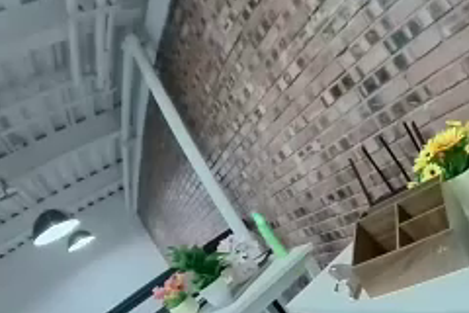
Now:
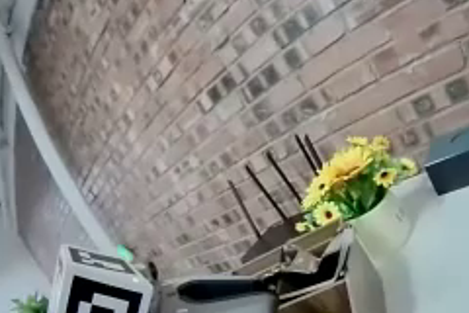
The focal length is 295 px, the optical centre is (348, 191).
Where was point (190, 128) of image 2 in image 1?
[314, 119]
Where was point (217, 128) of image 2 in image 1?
[337, 118]
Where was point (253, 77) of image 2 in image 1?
[368, 77]
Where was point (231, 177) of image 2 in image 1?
[350, 156]
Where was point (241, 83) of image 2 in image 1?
[358, 82]
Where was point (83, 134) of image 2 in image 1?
[215, 125]
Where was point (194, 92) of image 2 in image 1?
[318, 90]
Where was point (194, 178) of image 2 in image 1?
[315, 160]
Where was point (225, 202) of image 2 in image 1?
[341, 179]
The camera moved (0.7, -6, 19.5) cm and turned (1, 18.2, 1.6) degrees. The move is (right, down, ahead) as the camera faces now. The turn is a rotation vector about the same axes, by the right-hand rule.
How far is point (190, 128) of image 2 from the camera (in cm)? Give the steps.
Match in image 1: (314, 119)
Lens distortion: too large to triangulate
Depth ≈ 88.7 cm
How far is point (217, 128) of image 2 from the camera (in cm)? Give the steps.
Match in image 1: (337, 118)
Lens distortion: too large to triangulate
Depth ≈ 84.7 cm
